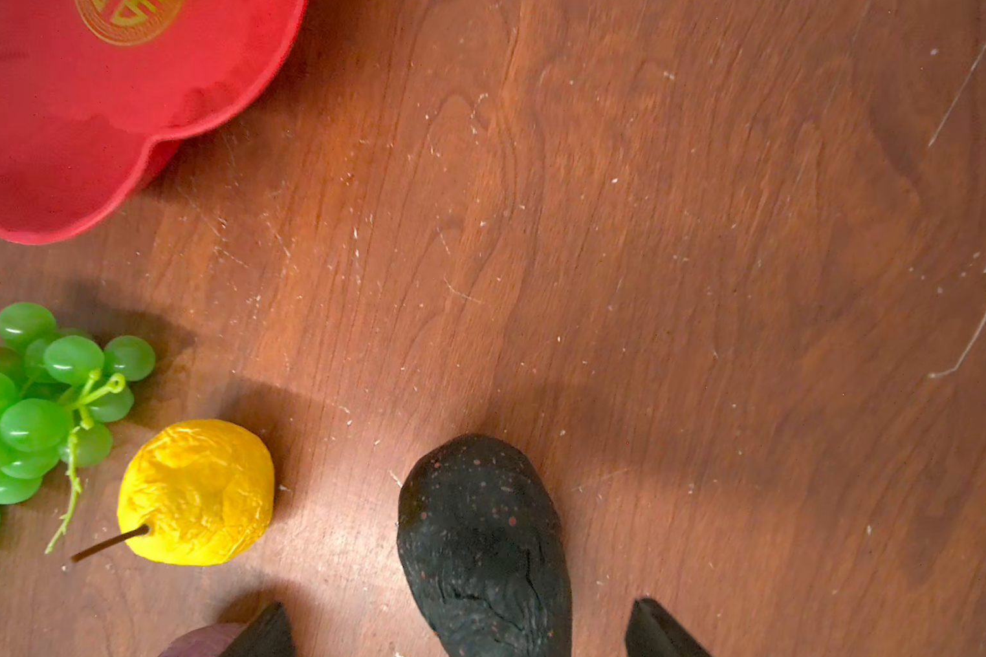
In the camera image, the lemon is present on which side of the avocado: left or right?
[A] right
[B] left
B
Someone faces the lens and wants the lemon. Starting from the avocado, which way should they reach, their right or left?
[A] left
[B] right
B
